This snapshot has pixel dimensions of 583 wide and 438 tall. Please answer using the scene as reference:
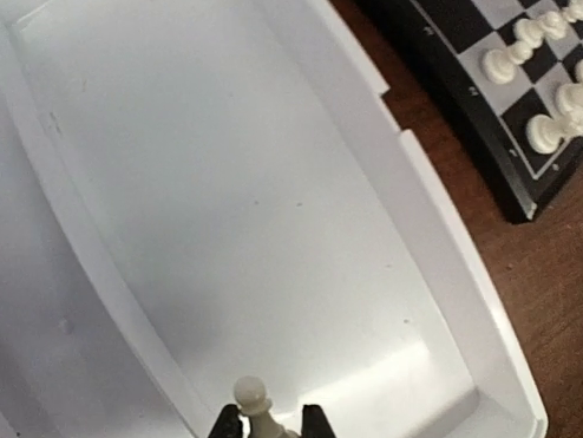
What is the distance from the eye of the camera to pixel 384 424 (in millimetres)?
147

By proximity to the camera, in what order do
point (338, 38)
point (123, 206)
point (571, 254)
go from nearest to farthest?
point (338, 38)
point (123, 206)
point (571, 254)

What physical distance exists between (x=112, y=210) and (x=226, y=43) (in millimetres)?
79

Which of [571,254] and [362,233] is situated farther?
[571,254]

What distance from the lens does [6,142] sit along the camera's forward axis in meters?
0.127

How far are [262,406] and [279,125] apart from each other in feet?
0.328

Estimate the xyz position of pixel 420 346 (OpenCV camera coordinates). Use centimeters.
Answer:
(5.3, 5.2, 15.2)

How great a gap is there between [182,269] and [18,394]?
88mm

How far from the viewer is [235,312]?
0.459ft

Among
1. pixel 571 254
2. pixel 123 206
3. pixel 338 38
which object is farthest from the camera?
pixel 571 254

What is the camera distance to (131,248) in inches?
5.30

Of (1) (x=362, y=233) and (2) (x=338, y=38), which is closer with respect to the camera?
(2) (x=338, y=38)

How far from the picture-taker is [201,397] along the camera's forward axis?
5.33 inches

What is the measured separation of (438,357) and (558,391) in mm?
93

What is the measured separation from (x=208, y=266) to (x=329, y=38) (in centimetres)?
8.8

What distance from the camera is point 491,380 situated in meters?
0.141

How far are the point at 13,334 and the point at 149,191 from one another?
7.9 cm

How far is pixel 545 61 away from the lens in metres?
0.161

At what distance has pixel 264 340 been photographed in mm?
141

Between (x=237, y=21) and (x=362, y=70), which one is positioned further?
(x=237, y=21)

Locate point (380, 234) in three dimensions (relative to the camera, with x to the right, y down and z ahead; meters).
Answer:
(0.035, 0.006, 0.152)

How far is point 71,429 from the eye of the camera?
0.407ft

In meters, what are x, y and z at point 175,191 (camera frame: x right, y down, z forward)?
(-0.042, -0.010, 0.139)
